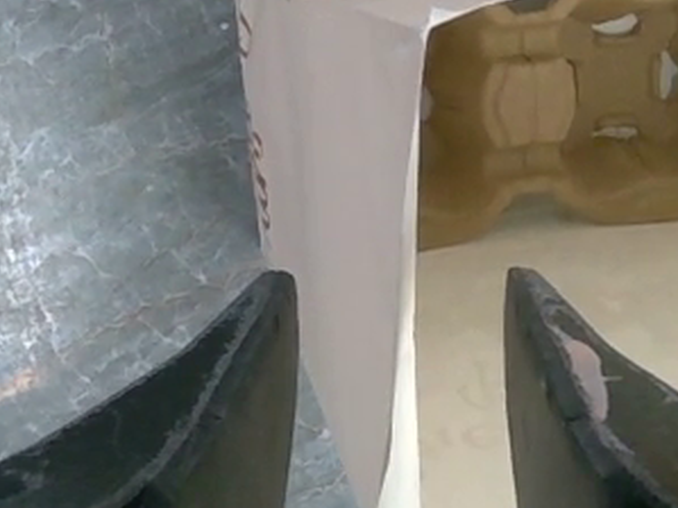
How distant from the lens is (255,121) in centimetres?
38.2

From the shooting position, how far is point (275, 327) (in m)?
0.124

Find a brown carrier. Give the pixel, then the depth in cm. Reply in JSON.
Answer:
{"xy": [590, 85], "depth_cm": 39.3}

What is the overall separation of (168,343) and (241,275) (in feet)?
0.134

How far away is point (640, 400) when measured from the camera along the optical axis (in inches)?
3.73

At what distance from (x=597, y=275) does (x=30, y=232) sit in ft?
0.710

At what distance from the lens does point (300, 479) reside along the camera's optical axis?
0.446m

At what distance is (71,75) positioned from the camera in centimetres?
37.6

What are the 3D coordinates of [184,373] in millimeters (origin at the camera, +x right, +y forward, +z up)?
(-16, 105, -12)

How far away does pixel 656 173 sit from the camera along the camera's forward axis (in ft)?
1.295

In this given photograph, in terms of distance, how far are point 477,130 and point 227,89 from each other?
0.100 meters

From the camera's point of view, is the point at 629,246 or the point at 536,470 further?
the point at 629,246

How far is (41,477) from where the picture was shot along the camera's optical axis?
0.079m

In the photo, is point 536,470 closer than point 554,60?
Yes

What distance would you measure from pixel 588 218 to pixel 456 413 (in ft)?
0.514

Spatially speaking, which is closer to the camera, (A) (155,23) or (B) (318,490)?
(A) (155,23)

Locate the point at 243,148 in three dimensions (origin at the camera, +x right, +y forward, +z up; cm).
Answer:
(-3.8, 39.7, 4.3)

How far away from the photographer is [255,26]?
1.121 feet
